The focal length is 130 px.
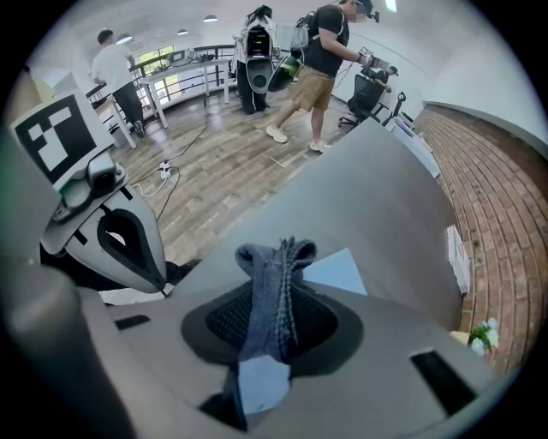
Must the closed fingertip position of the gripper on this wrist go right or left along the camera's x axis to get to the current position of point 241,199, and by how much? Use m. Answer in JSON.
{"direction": "left", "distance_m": 0.261}

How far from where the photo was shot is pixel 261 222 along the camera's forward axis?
0.565ft

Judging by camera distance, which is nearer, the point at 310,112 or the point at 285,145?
the point at 285,145

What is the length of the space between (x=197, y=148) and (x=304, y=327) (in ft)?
5.391

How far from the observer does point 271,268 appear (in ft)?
0.306

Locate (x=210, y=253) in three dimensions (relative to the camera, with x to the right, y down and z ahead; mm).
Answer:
(-77, 45, 145)

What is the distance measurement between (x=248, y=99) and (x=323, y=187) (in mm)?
2093

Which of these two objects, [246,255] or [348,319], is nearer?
[348,319]

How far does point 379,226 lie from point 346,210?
0.263ft

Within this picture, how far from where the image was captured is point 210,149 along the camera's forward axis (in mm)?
1226

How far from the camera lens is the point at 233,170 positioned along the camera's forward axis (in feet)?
3.802

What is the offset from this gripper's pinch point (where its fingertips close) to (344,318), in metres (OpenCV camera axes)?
(0.042, -0.003, -0.058)

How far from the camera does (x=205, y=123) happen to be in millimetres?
1429

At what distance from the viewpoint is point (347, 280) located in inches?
5.71

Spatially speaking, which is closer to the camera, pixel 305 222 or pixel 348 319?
pixel 348 319

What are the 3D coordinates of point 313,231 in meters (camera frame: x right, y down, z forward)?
(0.058, 0.020, 0.178)

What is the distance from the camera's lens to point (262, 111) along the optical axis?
68.80 inches

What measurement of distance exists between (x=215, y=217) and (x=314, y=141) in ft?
4.858

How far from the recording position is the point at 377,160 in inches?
11.92

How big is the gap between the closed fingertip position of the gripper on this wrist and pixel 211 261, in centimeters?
7.5

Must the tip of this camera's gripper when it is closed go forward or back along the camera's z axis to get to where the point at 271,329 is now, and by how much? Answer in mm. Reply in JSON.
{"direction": "back", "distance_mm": 34}

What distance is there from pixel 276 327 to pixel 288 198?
0.532 feet

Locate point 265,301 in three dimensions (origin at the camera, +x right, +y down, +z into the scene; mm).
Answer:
(-6, 60, 83)

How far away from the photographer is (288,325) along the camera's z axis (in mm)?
74

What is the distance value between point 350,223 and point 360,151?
256mm

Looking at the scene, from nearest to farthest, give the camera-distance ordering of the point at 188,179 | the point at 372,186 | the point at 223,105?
1. the point at 372,186
2. the point at 188,179
3. the point at 223,105

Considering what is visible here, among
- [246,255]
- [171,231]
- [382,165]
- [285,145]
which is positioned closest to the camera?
[246,255]
